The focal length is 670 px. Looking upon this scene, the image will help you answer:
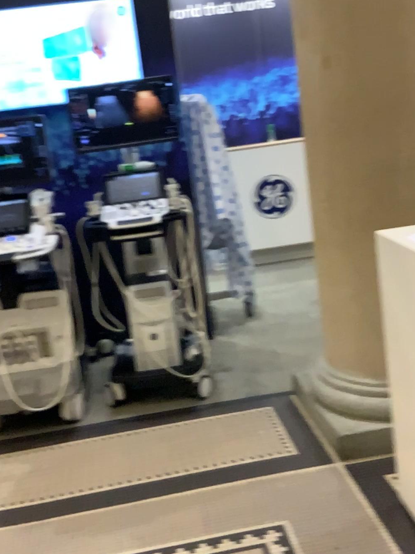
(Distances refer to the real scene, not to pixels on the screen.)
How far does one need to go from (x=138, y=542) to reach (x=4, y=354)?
4.65ft

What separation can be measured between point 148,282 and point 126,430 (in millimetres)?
796

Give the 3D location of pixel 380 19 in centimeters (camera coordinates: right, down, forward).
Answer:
(66, -98, 252)

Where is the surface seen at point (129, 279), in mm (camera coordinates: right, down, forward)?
(-416, 14, 3588)

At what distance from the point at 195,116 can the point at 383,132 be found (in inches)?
69.7

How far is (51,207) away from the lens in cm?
344

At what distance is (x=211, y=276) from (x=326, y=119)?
202 cm

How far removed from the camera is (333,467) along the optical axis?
2.76m

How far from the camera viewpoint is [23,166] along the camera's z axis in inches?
133

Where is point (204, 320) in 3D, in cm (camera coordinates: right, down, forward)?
(-2, 28, 442)

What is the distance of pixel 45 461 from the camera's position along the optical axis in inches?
122

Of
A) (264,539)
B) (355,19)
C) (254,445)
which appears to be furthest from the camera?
(254,445)

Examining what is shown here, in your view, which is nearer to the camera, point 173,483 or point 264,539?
point 264,539

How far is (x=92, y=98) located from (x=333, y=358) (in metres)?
1.79

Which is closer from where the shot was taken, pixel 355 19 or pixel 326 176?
pixel 355 19

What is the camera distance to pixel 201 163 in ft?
13.8

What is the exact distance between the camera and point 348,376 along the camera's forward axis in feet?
9.75

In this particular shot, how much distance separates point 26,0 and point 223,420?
2.59 m

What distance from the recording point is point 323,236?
2.83 m

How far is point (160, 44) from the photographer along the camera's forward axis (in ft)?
13.1

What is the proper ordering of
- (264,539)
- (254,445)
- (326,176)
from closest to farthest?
(264,539) → (326,176) → (254,445)

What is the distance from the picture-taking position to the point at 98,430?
3.31 metres
